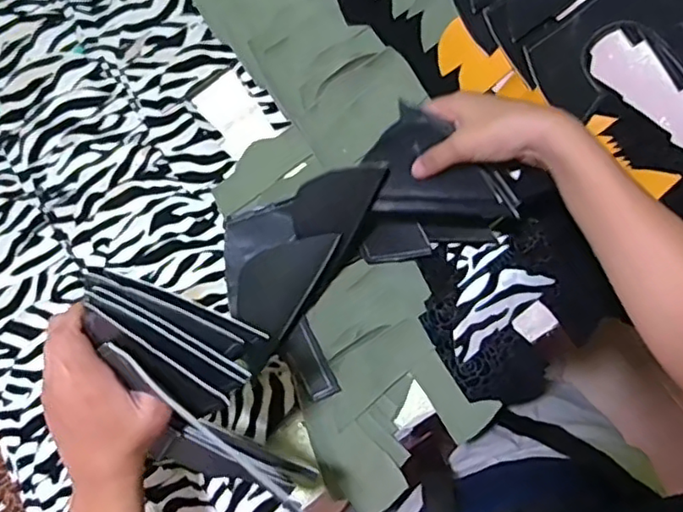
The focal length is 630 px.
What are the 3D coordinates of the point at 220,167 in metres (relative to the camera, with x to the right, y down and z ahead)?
(-0.118, -0.086, 0.613)

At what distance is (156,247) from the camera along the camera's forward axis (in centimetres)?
58.9

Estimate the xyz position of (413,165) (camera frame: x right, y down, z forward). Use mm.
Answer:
(58, -73, 499)

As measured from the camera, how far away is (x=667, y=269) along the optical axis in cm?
39.0

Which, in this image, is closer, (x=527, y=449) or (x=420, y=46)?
(x=527, y=449)

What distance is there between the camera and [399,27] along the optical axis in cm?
62.5

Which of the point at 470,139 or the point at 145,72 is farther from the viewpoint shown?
the point at 145,72

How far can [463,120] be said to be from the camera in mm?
468

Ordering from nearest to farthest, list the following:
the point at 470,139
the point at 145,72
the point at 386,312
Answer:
the point at 470,139 < the point at 386,312 < the point at 145,72

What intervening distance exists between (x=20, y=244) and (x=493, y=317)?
44.4cm

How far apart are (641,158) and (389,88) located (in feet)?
0.819

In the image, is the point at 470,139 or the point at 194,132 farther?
the point at 194,132

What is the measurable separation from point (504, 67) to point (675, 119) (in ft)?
0.568

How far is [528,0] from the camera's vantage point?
0.616 m

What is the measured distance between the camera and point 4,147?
61.5cm

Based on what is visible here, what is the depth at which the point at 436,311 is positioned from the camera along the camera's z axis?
1.842 feet

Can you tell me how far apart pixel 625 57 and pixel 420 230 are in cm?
27.8

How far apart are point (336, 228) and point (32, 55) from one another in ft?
1.203

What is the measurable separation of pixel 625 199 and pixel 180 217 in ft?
1.275

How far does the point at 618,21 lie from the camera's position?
23.78 inches

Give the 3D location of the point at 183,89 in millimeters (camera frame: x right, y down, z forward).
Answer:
(-157, -165, 621)

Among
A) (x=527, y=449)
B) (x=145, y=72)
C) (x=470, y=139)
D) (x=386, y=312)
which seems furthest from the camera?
(x=145, y=72)

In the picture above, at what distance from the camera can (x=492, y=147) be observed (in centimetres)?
44.8
